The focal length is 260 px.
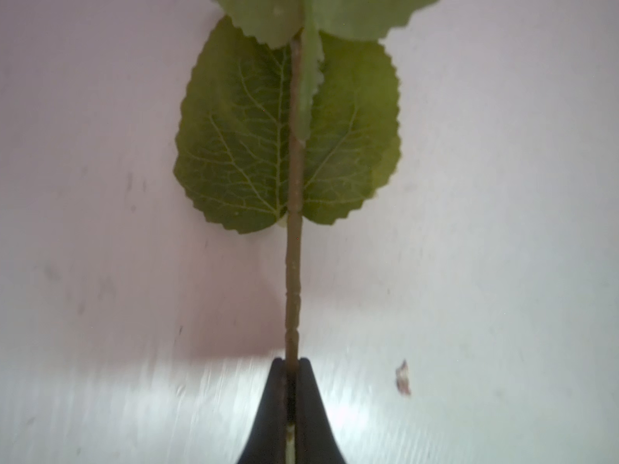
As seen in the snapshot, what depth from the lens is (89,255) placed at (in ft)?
0.266

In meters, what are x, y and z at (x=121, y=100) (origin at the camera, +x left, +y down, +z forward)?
(0.061, -0.040, 0.078)

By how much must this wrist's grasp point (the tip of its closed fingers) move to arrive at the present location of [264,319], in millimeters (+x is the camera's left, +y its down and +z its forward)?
(9, -18, 6)

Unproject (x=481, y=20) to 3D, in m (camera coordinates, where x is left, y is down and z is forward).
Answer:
(-0.068, -0.079, 0.108)

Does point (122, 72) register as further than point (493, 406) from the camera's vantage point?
No

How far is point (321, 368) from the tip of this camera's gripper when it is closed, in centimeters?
2.0

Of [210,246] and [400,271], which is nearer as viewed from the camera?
[210,246]

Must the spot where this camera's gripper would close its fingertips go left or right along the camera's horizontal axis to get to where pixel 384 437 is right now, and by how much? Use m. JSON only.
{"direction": "right", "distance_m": 0.042}

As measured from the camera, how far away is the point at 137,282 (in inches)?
3.39

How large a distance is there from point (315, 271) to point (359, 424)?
6.8 centimetres

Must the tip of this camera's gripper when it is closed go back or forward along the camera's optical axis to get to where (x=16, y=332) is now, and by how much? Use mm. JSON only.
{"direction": "back", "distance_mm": 17}

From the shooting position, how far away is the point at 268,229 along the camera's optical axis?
0.318 ft

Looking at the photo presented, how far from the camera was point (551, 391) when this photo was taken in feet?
0.472

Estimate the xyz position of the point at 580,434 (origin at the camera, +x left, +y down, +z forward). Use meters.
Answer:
(-0.145, 0.102, 0.154)

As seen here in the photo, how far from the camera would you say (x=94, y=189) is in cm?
7.9

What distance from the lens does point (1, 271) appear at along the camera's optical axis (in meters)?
0.075

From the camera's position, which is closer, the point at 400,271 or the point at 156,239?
the point at 156,239

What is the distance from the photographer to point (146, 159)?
0.082 m

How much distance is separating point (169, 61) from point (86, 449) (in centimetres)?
13.0

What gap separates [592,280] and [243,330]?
17.2 cm

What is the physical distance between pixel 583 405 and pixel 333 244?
0.541ft

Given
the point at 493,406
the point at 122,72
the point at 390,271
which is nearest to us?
the point at 122,72

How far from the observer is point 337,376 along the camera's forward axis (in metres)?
0.111

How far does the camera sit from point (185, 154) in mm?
78

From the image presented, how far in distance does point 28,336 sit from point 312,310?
9.7cm

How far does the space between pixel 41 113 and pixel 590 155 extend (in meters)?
0.221

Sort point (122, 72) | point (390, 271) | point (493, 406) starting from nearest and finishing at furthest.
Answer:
point (122, 72) < point (390, 271) < point (493, 406)
